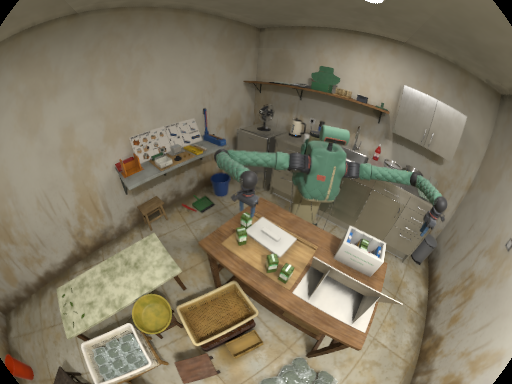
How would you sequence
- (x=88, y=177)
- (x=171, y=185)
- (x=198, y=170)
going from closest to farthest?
(x=88, y=177), (x=171, y=185), (x=198, y=170)

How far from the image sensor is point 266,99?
2696 mm

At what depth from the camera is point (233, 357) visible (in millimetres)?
1007

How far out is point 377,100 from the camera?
1705mm

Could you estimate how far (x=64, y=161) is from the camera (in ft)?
3.344

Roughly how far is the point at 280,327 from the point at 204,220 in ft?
4.970

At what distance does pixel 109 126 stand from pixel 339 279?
216.1cm

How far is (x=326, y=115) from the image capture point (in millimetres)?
2237

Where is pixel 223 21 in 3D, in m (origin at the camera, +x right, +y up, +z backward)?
(-0.418, 2.195, -1.618)

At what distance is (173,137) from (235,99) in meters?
1.181

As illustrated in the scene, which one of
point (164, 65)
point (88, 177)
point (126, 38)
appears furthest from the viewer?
point (164, 65)

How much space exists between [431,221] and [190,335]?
1.602 m

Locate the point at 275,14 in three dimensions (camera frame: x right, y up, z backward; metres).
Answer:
(0.230, 2.097, -1.442)

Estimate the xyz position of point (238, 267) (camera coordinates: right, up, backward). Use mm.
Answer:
(-87, -376, -862)

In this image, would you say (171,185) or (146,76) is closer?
(146,76)

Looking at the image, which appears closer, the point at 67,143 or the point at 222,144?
the point at 67,143

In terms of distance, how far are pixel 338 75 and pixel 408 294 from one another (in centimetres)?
281.0

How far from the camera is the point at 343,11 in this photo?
996 millimetres

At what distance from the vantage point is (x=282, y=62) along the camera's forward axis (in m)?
2.220

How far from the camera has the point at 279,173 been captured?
2471 mm

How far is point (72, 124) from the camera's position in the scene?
97.0cm

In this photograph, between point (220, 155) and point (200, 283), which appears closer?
point (220, 155)

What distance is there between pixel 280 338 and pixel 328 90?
2.570 metres
